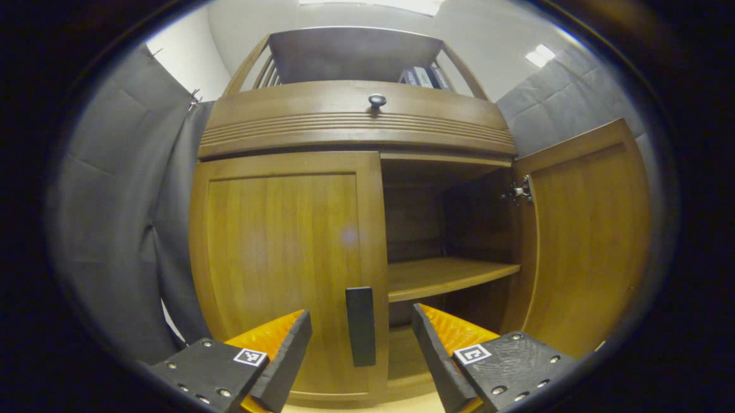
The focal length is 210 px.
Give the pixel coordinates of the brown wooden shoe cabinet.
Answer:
(346, 117)

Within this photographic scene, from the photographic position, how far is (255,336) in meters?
0.076

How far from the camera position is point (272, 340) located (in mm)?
76

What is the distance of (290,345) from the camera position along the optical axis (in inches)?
3.03

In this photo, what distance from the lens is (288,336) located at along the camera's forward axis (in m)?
0.085

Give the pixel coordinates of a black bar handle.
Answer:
(360, 326)

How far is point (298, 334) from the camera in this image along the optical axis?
0.094 m

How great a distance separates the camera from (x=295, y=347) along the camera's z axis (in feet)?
0.271

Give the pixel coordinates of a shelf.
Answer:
(448,276)
